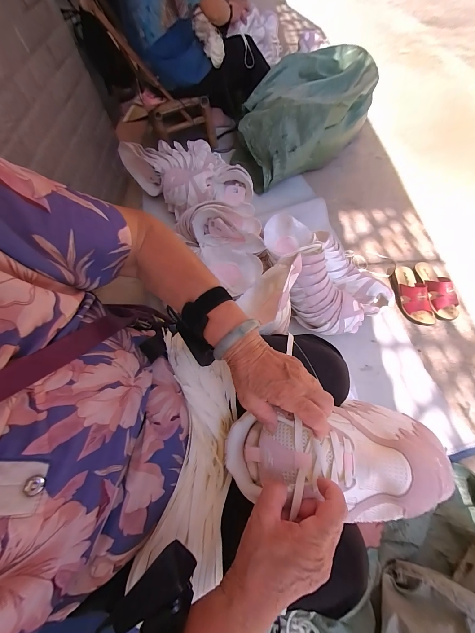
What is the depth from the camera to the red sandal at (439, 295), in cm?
88.9
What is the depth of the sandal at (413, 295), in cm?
88.2
